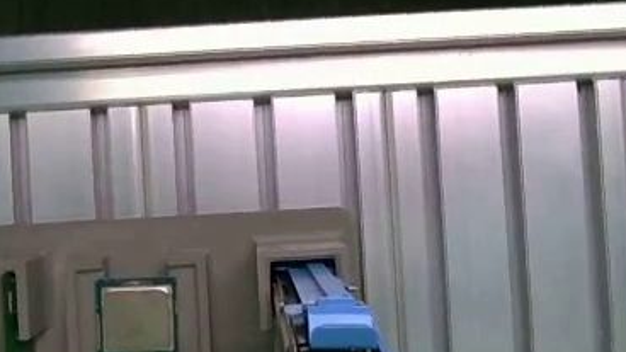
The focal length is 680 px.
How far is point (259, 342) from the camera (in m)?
0.315
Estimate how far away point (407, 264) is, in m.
0.326
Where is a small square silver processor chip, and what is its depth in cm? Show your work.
Location: (136, 308)
Edge pixels: (101, 320), (174, 318)
Size in pixels = √((174 − 101)² + (320 − 318)²) = 73 px
Real size ≈ 3.3 cm
Depth = focal length × real size / size in pixels = 680 × 3.3 / 73 = 30.7 cm
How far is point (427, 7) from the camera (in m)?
1.123
